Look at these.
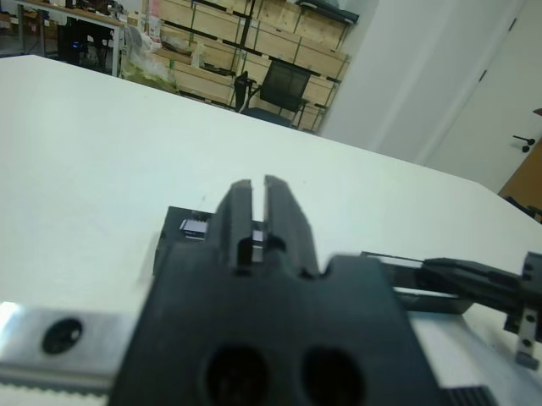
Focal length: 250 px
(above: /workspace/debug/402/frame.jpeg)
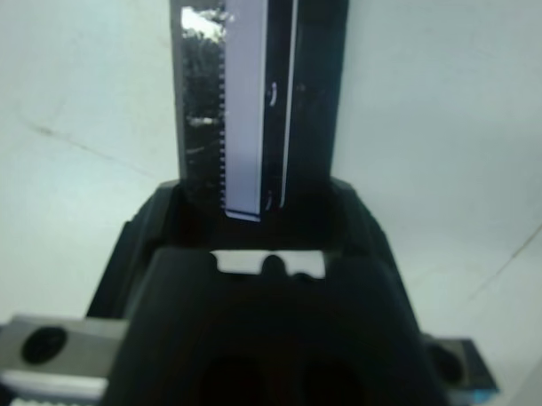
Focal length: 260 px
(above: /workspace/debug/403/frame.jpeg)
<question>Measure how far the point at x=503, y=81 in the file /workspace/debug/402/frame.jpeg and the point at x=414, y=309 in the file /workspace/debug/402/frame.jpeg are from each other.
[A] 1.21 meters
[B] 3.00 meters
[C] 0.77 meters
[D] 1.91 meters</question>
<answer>[B]</answer>
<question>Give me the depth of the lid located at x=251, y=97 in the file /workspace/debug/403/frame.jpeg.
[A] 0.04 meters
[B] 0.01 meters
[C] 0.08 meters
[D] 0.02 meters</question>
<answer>[C]</answer>
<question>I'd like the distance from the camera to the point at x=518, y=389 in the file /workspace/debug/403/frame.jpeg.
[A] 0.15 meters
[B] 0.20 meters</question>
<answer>[B]</answer>
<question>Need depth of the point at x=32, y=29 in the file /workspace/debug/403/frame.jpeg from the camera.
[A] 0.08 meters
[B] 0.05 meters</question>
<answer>[A]</answer>
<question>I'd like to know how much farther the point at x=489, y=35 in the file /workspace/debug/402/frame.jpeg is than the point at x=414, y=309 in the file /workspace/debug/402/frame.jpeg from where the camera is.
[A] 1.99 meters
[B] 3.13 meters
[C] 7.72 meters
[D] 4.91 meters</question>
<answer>[A]</answer>
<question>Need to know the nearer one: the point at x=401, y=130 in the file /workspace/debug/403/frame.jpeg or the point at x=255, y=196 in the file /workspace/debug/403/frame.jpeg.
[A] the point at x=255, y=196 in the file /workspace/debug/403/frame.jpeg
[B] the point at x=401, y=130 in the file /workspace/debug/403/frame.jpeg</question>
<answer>[A]</answer>
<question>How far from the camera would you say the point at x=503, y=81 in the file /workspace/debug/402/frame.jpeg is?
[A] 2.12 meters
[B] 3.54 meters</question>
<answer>[A]</answer>
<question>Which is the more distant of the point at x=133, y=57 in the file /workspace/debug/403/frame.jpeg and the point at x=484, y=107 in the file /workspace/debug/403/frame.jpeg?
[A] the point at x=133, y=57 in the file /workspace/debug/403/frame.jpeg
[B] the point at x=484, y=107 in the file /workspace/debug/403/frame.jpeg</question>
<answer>[B]</answer>
